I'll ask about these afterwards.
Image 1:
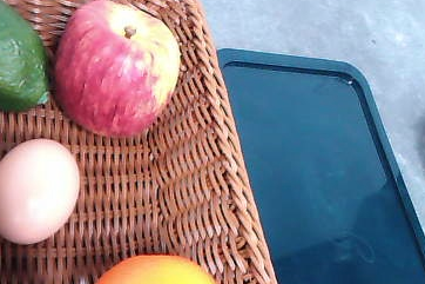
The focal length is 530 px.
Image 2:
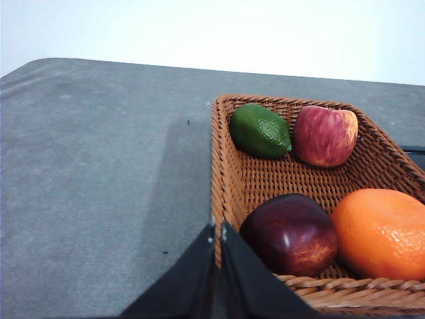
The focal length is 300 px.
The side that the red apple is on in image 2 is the right.
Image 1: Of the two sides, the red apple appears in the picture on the left.
